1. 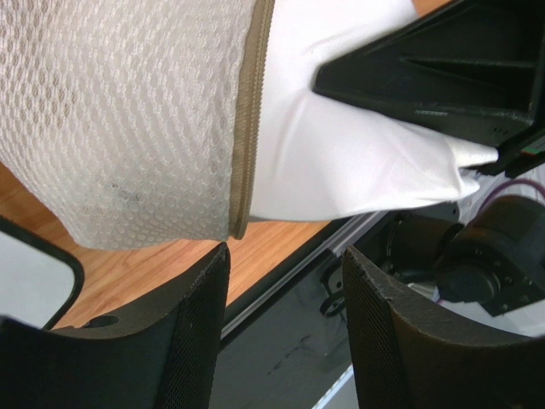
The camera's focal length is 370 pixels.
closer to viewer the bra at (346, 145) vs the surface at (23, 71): The surface at (23, 71)
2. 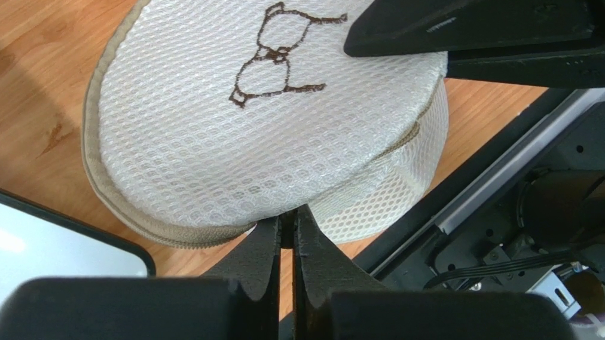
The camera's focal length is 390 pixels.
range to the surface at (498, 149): 12 in
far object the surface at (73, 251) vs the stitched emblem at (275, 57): The surface at (73, 251)
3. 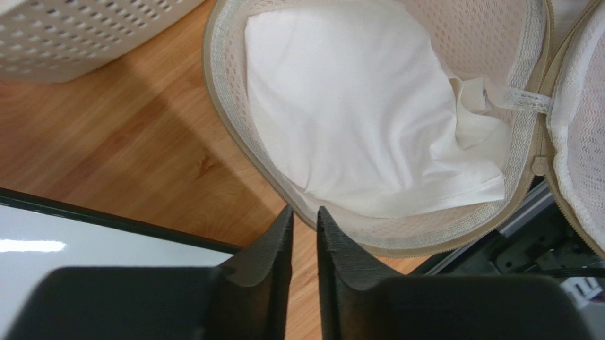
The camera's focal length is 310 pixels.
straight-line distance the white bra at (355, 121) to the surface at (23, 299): 9 in
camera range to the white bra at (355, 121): 9 in
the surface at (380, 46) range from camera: 9 in
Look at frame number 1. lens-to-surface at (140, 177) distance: 5 in
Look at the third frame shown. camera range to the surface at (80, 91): 10 in
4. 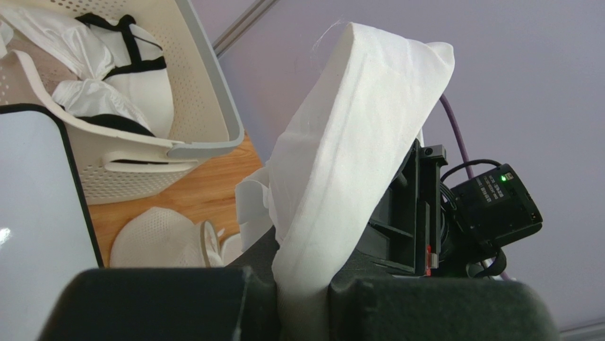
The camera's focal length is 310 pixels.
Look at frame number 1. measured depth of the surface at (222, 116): 4 in
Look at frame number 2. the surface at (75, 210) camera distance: 10 in
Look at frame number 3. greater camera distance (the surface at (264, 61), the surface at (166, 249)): The surface at (264, 61)
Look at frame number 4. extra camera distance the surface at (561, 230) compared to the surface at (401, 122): 20 in
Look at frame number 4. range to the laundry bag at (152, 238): 18 in
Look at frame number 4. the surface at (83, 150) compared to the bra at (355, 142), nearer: The bra at (355, 142)
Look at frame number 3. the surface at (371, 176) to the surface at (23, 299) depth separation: 3 in
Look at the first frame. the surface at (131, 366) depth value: 2 in
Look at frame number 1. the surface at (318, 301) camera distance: 13 in
